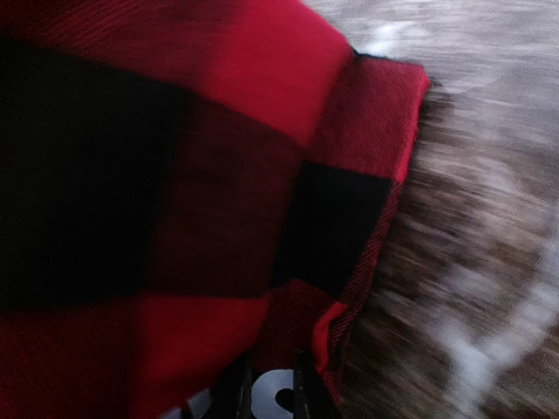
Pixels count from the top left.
In this picture, how far from the camera is the surface at (262,378)? [centimeters] Format: JSON
=> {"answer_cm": 8.1}
In this picture, how far from the camera is the surface at (426,225)? [centimeters] Format: JSON
=> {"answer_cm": 7.8}
In this picture, how far from the camera is the surface at (465,82)? [centimeters] Format: JSON
=> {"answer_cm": 7.1}
In this picture, how far from the camera is the surface at (310,305)? [centimeters] Format: JSON
=> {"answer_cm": 9.4}
